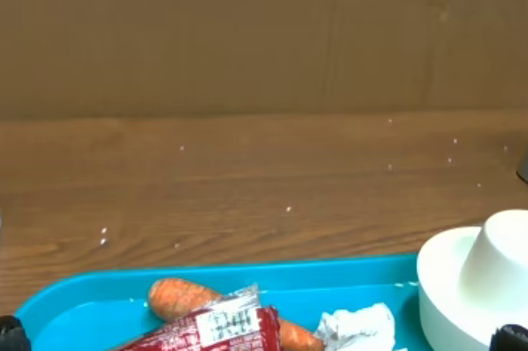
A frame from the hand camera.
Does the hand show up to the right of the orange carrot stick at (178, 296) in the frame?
Yes
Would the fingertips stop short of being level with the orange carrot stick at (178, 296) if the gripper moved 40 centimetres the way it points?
No
